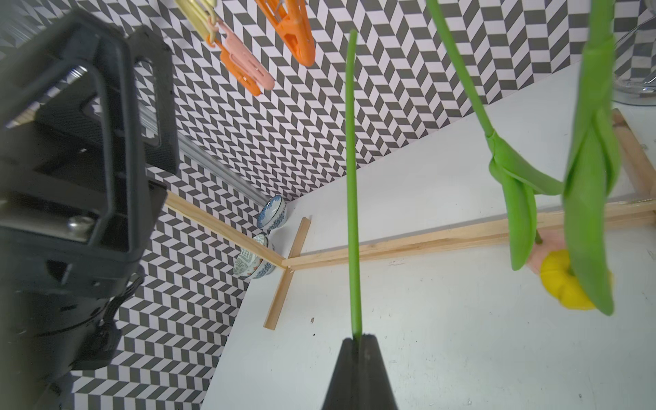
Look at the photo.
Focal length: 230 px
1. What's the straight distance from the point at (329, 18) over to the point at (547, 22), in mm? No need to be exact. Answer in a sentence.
It comes to 335 mm.
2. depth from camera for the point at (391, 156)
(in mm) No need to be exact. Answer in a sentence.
It's about 542 mm away.
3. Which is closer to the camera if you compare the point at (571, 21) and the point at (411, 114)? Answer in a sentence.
The point at (571, 21) is the nearer one.
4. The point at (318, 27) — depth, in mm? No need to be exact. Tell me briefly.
About 408 mm.
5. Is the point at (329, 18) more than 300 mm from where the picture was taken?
Yes
